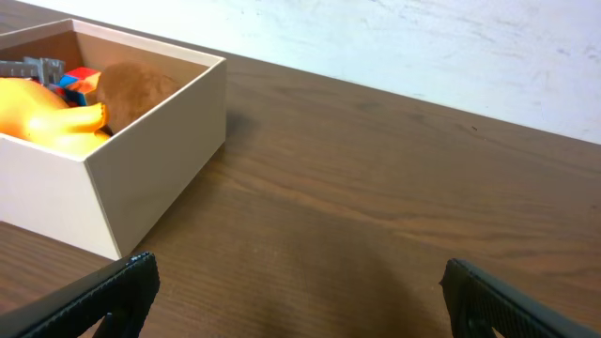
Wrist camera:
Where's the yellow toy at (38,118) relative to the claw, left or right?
left
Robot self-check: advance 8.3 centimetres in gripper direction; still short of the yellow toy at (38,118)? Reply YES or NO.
YES.
